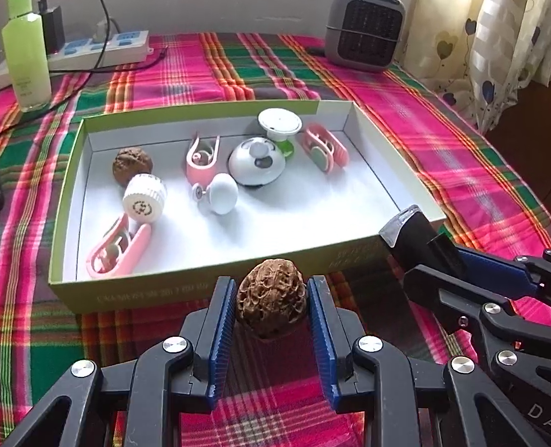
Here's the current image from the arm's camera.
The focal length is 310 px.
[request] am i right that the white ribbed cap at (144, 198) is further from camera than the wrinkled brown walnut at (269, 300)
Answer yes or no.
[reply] Yes
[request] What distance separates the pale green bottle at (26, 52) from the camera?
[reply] Approx. 20.4 cm
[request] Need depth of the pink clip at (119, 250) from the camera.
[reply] Approx. 15.8 cm
